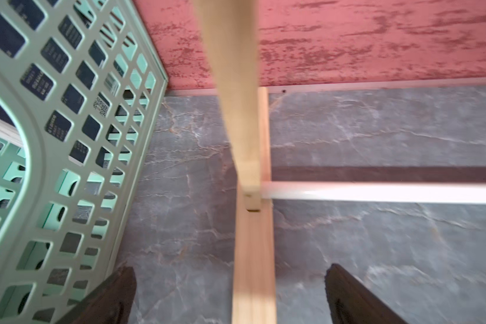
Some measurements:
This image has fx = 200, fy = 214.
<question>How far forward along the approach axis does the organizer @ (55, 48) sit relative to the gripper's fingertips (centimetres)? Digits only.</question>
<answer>7.5</answer>
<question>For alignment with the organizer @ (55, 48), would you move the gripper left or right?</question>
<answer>left</answer>
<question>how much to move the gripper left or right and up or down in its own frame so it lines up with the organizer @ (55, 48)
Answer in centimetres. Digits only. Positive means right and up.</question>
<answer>[-10.6, 9.2]</answer>
